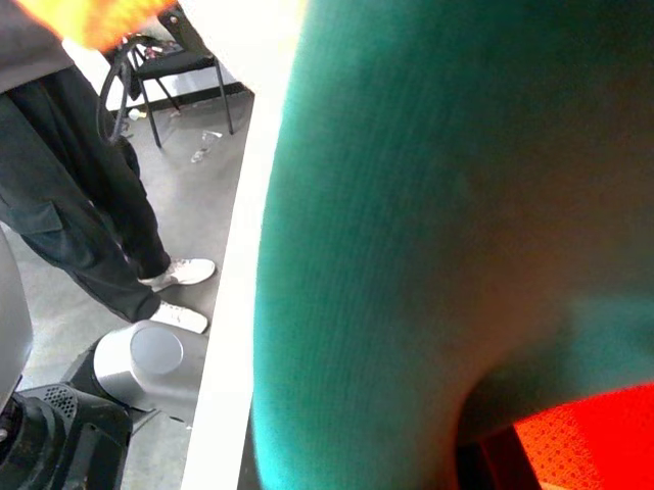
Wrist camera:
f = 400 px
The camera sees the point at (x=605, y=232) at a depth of 5.2 centimetres.
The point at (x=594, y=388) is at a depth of 6.7 centimetres.
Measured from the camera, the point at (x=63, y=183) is 83.4 centimetres away.
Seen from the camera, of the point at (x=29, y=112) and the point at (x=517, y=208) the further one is the point at (x=29, y=112).
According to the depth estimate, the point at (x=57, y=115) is 81.5 centimetres from the camera.
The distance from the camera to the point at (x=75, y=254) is 90.1 centimetres.
